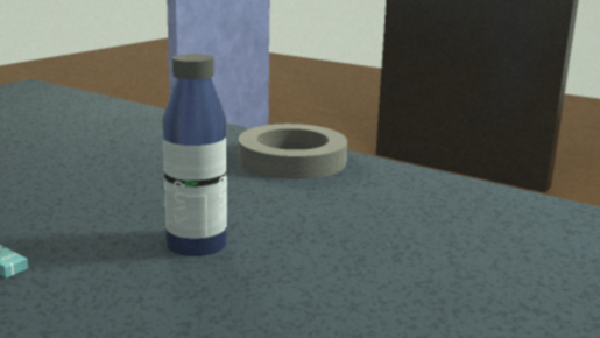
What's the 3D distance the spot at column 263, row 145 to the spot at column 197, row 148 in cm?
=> 21.4
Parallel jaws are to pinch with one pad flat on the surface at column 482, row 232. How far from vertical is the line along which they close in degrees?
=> 0
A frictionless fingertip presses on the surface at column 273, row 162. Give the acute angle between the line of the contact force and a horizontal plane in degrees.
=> 0
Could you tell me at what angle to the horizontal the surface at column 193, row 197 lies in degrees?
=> 90
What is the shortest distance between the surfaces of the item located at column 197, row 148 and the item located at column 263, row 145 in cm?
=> 13.6
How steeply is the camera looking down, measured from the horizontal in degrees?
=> 20
